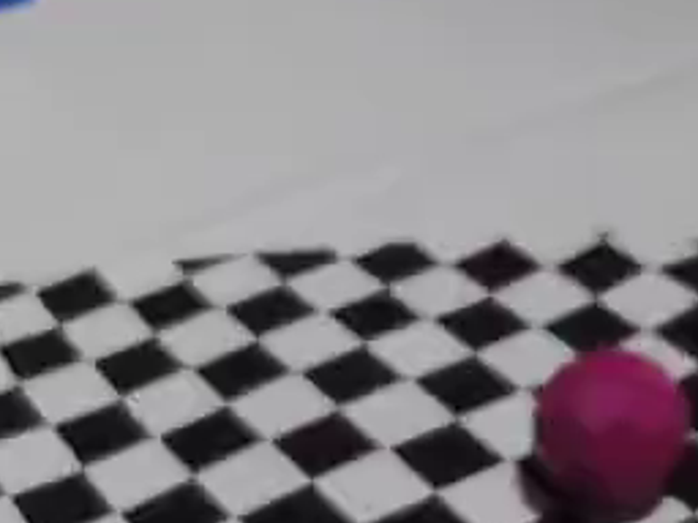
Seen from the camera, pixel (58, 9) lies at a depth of 59.6 cm.
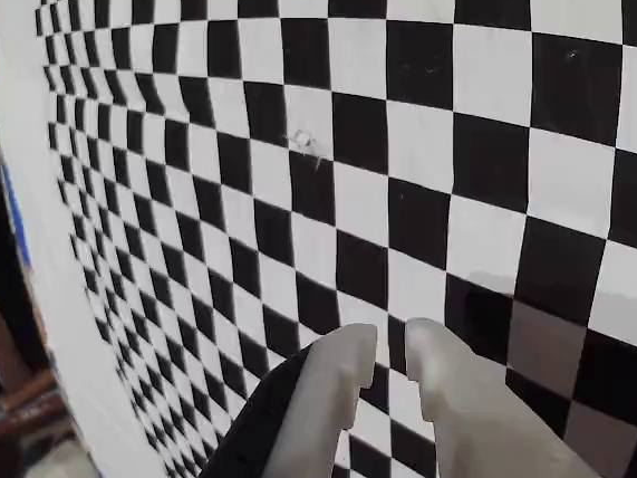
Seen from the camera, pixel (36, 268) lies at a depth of 54.3 cm.
